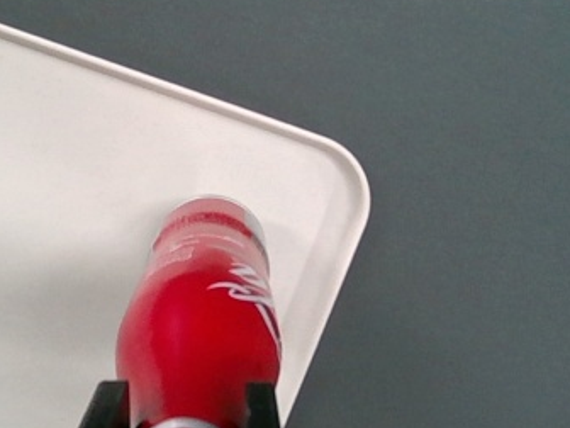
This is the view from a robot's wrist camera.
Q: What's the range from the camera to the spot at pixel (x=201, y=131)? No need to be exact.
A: I'd estimate 31 cm.
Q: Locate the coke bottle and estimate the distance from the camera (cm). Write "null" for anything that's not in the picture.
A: (x=197, y=338), 16 cm
